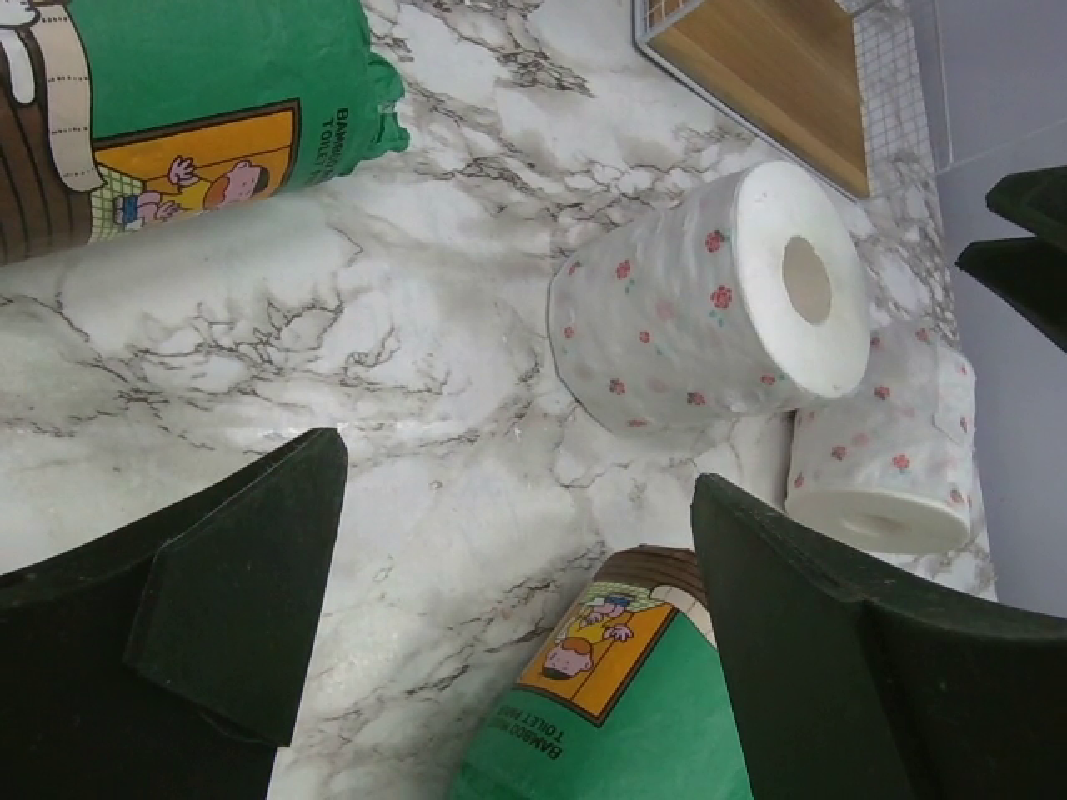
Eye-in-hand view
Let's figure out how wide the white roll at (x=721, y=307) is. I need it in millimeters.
95 millimeters
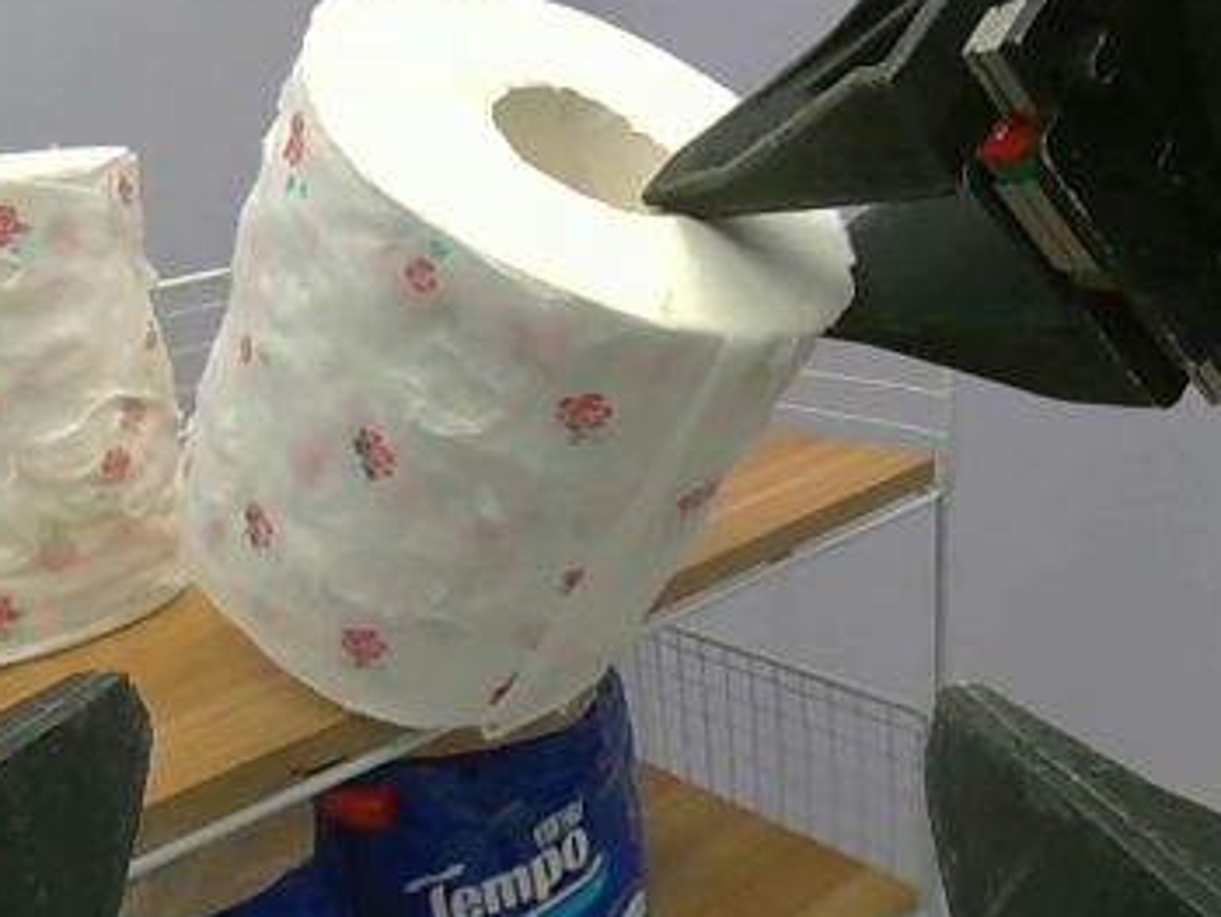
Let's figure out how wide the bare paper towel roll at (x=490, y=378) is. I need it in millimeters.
98 millimeters
